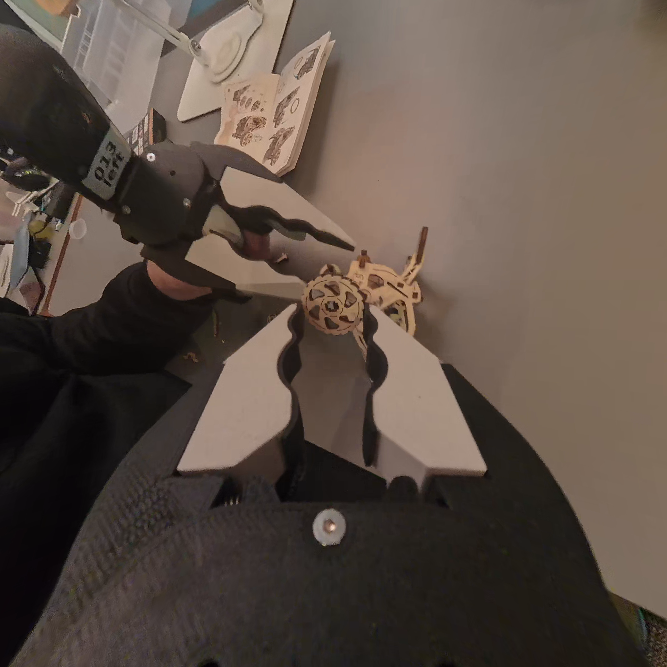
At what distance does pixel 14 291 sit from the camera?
0.80 metres

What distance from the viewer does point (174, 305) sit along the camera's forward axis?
0.29 m

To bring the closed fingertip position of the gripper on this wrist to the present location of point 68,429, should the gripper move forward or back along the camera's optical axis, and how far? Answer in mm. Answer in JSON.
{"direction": "forward", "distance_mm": 71}

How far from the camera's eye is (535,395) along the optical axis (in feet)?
0.56

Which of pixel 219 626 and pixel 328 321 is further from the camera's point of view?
pixel 328 321

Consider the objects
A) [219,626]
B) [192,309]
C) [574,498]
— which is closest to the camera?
[219,626]

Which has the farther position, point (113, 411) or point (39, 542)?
point (113, 411)

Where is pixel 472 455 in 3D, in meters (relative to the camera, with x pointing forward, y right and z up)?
(0.066, 0.033, -0.029)

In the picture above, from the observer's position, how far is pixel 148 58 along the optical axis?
558 mm

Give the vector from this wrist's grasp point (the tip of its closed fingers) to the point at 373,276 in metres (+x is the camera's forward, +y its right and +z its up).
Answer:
(0.020, 0.024, 0.020)

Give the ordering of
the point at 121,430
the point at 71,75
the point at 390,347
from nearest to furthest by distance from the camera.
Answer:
the point at 390,347 → the point at 71,75 → the point at 121,430

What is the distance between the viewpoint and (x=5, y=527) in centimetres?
16.4

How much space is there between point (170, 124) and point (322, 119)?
1.190 feet

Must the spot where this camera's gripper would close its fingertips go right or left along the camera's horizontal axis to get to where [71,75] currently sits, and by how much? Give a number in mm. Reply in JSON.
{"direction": "left", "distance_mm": 117}

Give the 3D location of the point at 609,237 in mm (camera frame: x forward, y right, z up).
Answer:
(167, 164, 57)

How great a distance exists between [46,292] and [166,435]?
2.916ft

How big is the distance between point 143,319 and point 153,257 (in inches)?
5.56

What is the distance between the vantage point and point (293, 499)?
24.9 centimetres

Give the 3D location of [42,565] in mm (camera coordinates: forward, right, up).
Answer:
(170, -177, -141)

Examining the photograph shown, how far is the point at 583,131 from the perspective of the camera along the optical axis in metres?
0.18

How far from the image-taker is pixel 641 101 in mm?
170

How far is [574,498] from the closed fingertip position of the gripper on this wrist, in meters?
0.17

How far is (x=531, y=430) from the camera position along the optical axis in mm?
169

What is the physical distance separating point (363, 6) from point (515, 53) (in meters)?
0.20

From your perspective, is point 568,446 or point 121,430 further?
point 121,430

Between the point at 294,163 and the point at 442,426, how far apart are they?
29.0 cm

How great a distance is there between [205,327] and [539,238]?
13.59 inches
